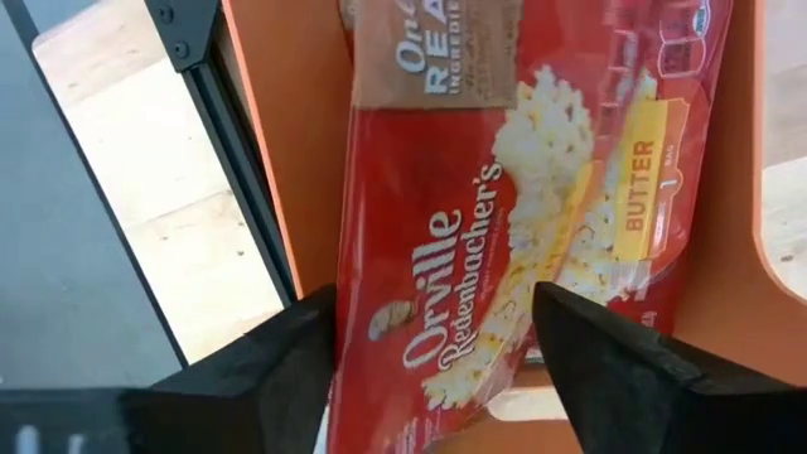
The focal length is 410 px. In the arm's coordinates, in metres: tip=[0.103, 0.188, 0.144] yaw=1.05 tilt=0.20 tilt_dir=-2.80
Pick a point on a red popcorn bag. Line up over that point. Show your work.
Red popcorn bag: at (506, 240)
Going straight down, the gripper lands at: (444, 302)
Offset right in the picture: about 0.017 m
Offset up in the picture: about 0.012 m
Picture right, in the arm's axes = (cos(yaw), sin(yaw)) = (cos(1.05), sin(1.05)) = (0.498, 0.867)
Picture up, in the arm's axes = (-sin(yaw), cos(yaw)) = (-0.867, 0.498)
Move = offset right * picture right + offset up * picture up = 0.017 * (0.498, 0.867) + 0.012 * (-0.867, 0.498) = (-0.002, 0.021) m
Goal = tip + move = (0.103, 0.188) + (-0.002, 0.021) = (0.101, 0.209) m
Length of the move = sqrt((-0.002)^2 + 0.021^2) = 0.021 m
Lined up to begin with (within 0.02 m)? 0.021 >= 0.02, so no
